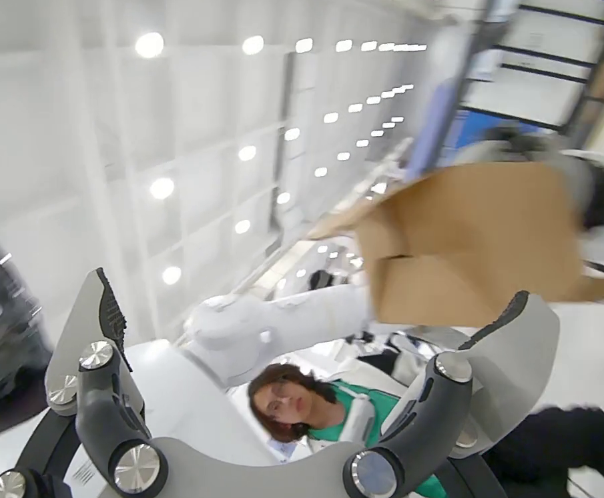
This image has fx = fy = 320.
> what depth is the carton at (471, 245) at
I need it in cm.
16.2
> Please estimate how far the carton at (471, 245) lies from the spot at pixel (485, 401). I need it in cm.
10.1
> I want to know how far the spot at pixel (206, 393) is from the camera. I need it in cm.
32.6
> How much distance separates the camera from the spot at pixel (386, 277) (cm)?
20.2
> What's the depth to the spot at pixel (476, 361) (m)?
0.075
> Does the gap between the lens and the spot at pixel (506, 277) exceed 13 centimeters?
yes
